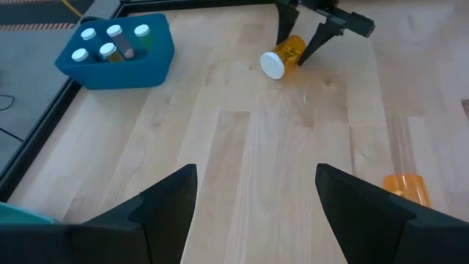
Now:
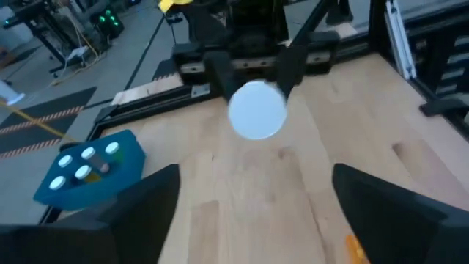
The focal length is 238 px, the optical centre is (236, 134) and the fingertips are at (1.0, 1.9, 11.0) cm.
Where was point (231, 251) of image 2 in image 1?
[256, 162]
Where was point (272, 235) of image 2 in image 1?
[302, 157]
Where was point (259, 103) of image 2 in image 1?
out of view
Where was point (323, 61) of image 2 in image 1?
out of view
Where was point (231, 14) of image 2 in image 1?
out of view
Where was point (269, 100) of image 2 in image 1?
out of view
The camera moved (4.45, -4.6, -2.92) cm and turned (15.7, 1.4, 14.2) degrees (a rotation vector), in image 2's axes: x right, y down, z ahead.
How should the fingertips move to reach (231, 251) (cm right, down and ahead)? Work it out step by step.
In image 1: (256, 162)
Lens distortion: small
With the camera's turn undone = (256, 162) rotated by (-15.7, -1.4, -14.2) degrees = (267, 226)
Disparity in x = 267 - 231 = 36 px
Pixels from centre = 267 - 236 = 31 px
Depth = (focal length * move right - pixels from centre * move ahead) / disparity = (238 * 4.45 - 31 * (-2.92)) / 36 = (1059.1 - (-90.52)) / 36 = 1149.62 / 36 = 31.9 cm
Right of the camera = (x - centre x) * depth / focal length = (231 - 236) * 31.9 / 238 = -0.7 cm
Down from the camera = (y - centre y) * depth / focal length = (251 - 134) * 31.9 / 238 = 15.7 cm
From the fingertips = (right, down, depth) - fingertips = (-0.7, 15.7, 31.9) - (1.0, 1.9, 11.0) = (-1.7, 13.8, 20.9) cm
Is that point where the fingertips would close? no
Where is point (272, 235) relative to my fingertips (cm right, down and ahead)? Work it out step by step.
In image 1: (302, 157)
Lens distortion: small
With the camera's turn undone = (302, 157) rotated by (-15.7, -1.4, -14.2) degrees = (311, 208)
Disparity in x = 311 - 272 = 39 px
Pixels from centre = 311 - 236 = 75 px
Depth = (focal length * move right - pixels from centre * move ahead) / disparity = (238 * 4.45 - 75 * (-2.92)) / 39 = (1059.1 - (-219)) / 39 = 1278.1 / 39 = 32.8 cm
Right of the camera: about 5.1 cm
Down from the camera: about 14.0 cm
From the fingertips = (right, down, depth) - fingertips = (5.1, 14.0, 32.8) - (1.0, 1.9, 11.0) = (4.1, 12.1, 21.8) cm
Is that point where the fingertips would close? no
